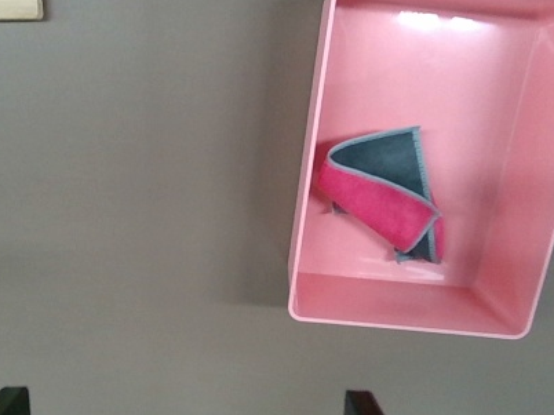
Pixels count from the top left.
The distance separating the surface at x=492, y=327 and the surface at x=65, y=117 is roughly 19.3in.
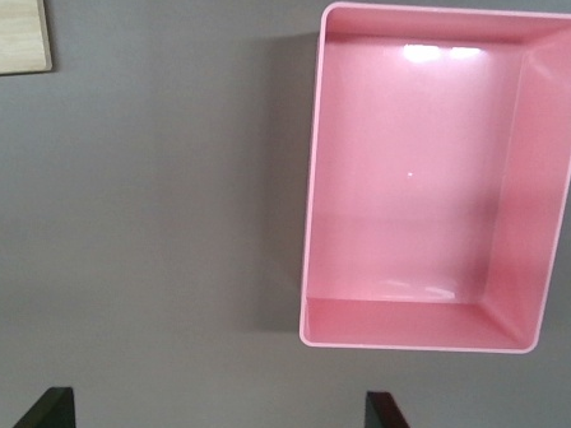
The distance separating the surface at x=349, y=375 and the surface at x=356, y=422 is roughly 2.7in.
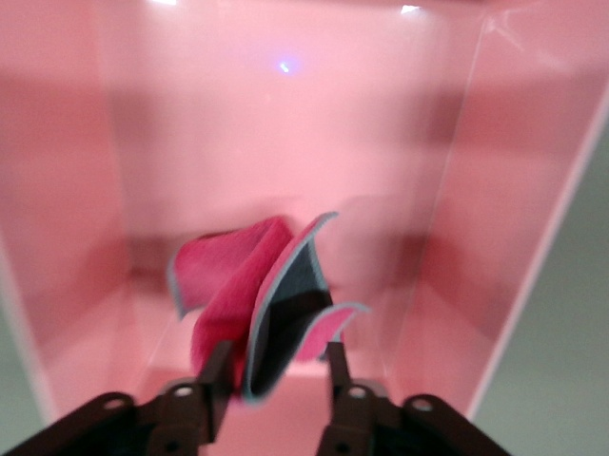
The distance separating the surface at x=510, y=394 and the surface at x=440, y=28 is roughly 13.1in.
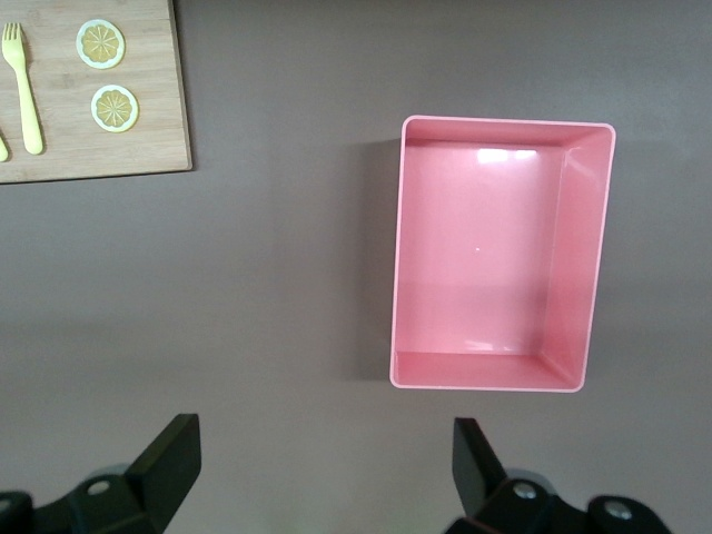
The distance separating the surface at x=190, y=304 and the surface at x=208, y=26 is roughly 14.6in.
